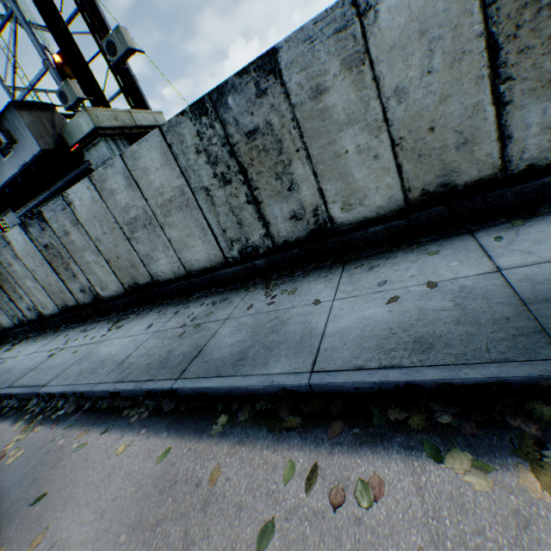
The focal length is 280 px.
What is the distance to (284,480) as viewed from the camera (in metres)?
2.09

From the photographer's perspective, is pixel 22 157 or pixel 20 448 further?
pixel 22 157

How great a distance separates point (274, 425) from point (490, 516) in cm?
161

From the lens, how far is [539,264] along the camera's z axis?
2799 mm

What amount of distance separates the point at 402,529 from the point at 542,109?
4.67m

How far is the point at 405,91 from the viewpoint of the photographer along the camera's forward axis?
3.72 metres

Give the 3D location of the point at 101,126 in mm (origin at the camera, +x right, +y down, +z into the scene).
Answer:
(-7263, -6187, 11477)

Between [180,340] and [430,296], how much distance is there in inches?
151

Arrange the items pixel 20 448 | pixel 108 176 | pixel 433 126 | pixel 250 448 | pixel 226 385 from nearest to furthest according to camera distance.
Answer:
1. pixel 250 448
2. pixel 226 385
3. pixel 433 126
4. pixel 20 448
5. pixel 108 176

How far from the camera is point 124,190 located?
242 inches

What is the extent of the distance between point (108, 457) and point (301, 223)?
14.1 ft

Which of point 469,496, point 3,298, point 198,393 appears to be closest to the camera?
point 469,496

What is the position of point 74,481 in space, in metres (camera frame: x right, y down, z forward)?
(-2.18, 2.23, 2.98)

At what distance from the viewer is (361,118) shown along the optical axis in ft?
13.2

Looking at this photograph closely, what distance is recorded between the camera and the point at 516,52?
10.6 ft

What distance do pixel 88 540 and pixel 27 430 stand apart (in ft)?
10.7

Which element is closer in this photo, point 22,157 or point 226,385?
point 226,385

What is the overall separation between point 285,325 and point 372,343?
1.31 metres

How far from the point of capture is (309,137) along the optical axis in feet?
14.4

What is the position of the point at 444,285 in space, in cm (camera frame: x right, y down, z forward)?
(192, 11, 312)

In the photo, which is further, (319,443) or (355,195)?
(355,195)

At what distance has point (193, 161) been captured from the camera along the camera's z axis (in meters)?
5.25

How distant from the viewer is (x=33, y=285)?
933 cm
